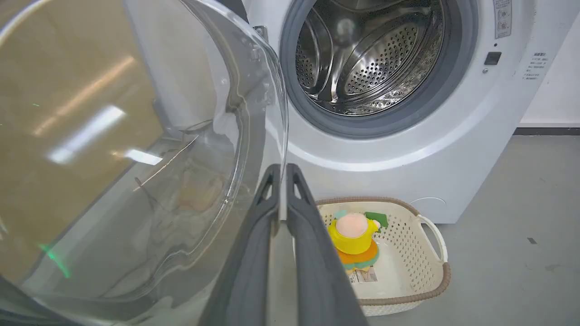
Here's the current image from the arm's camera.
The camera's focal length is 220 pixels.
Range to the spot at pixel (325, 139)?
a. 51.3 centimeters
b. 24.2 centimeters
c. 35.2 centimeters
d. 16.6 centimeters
a. 51.3 centimeters
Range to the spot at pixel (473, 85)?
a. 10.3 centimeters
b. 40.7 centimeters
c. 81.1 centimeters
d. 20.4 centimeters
b. 40.7 centimeters
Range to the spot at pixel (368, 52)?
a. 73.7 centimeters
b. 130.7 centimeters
a. 73.7 centimeters
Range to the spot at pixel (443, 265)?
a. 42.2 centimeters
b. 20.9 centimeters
a. 42.2 centimeters
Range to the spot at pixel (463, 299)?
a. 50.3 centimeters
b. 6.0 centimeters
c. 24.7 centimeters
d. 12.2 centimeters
a. 50.3 centimeters
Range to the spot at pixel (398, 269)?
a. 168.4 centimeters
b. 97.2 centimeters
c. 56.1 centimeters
c. 56.1 centimeters
